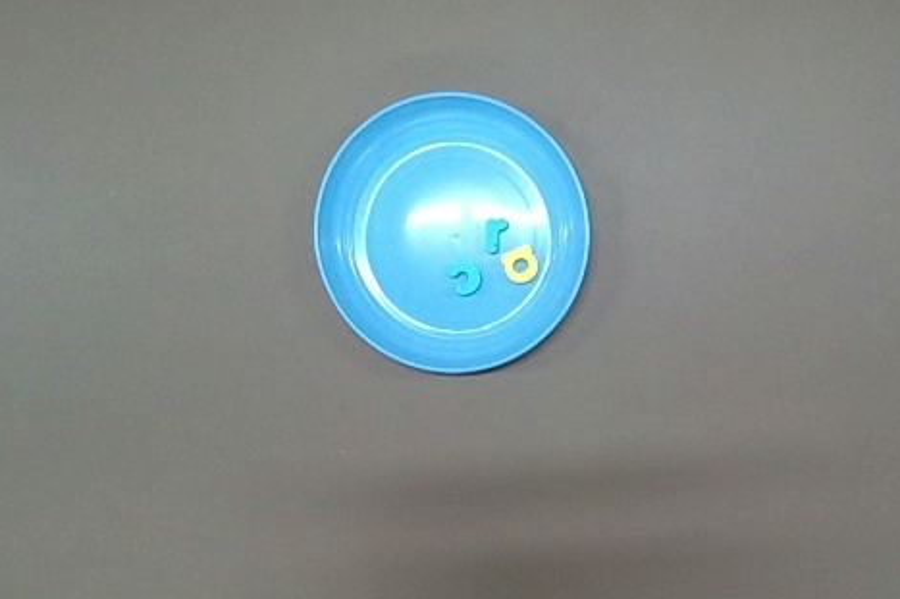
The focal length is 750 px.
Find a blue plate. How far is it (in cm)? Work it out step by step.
Position in the image: (399, 168)
Edge pixels: (451, 93), (451, 372)
Size in pixels = 372 - 93 = 279 px
Physical size: about 19.7 cm
Depth = focal length * physical size / size in pixels = 750 * 19.7 / 279 = 53.0 cm
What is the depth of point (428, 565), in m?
0.59
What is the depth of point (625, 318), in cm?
56.4
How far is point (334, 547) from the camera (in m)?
0.59
